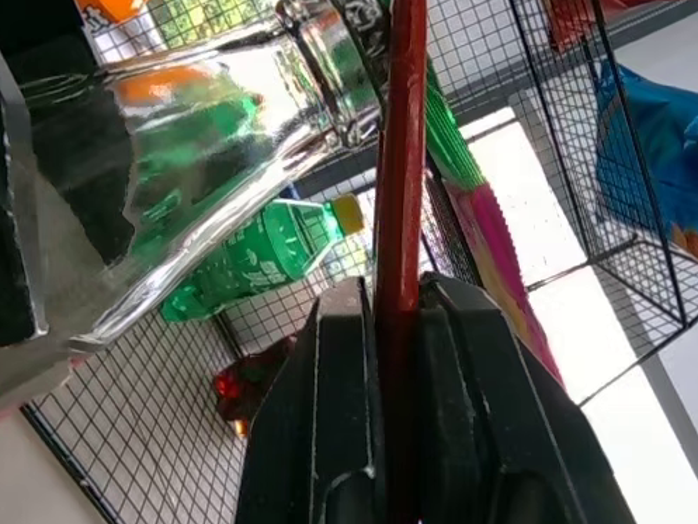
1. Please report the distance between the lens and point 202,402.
0.390 meters
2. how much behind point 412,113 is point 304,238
0.295 meters
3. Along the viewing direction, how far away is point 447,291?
0.085 meters
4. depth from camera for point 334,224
0.393 meters
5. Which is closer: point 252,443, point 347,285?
point 252,443
